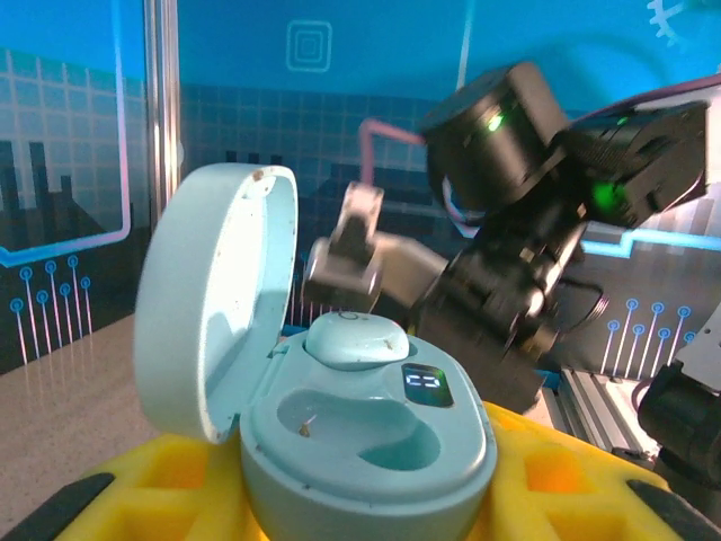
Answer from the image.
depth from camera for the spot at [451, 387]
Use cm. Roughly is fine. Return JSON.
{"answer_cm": 8}

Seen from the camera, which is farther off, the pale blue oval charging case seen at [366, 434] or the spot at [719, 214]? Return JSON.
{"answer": "spot at [719, 214]"}

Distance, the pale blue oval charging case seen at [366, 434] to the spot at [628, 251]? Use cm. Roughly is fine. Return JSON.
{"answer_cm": 72}

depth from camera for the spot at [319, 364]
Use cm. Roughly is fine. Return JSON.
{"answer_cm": 8}

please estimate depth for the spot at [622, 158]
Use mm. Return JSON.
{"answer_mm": 239}

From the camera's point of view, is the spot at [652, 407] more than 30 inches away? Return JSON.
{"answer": false}

